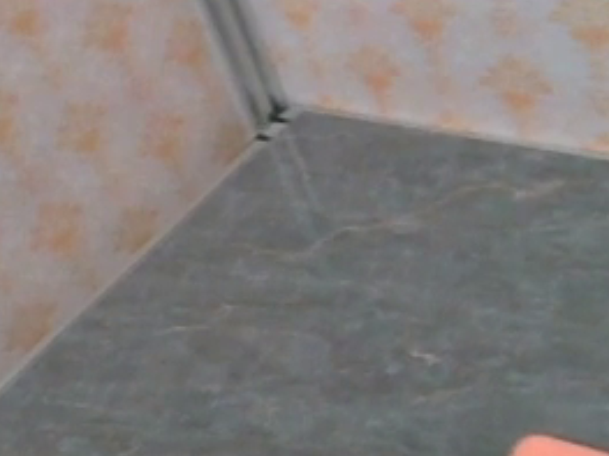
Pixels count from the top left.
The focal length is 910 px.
the depth at pixel <362, 193>? Give it in centimetres. Number only.
75.8
Pixel <65, 112> — depth? Give it in centimetres. Number only.
79.4
Give me the depth of pixel <452, 47>. Give it in centimetres. Number only.
75.7
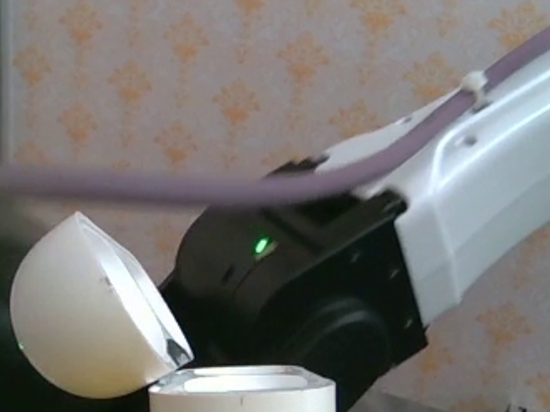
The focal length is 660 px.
the depth at pixel <34, 389>? Give it in centimetres. Number only.
17.2
Pixel <489, 166> — depth? Give it in centimetres. Number only.
22.3
Give me the depth of pixel <163, 288>. Give it in centimetres. Number only.
24.8
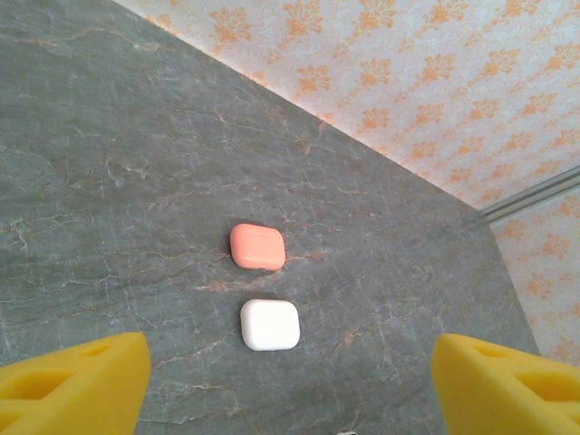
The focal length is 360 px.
the depth at pixel <80, 329>? Give it in centimetres. Number only.
24.2
Pixel <328, 148> — depth? Give it in centimetres. Number only.
54.9
Give me the depth of pixel <535, 59>. Give it in centimetres. Number only.
53.4
